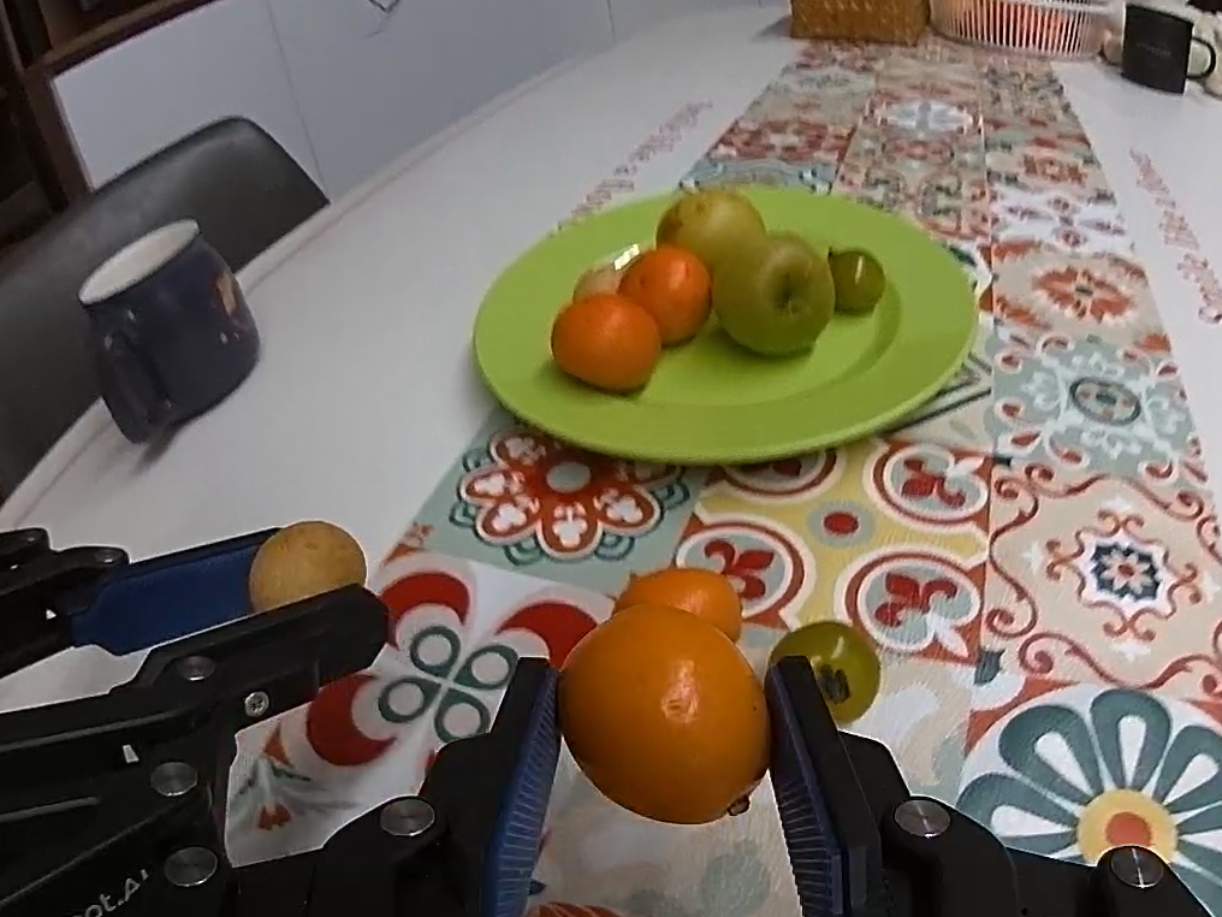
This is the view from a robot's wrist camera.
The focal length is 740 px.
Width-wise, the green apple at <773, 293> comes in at 48 mm.
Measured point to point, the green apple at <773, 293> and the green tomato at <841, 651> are 150 mm apart.
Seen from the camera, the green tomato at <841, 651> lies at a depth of 179 mm.
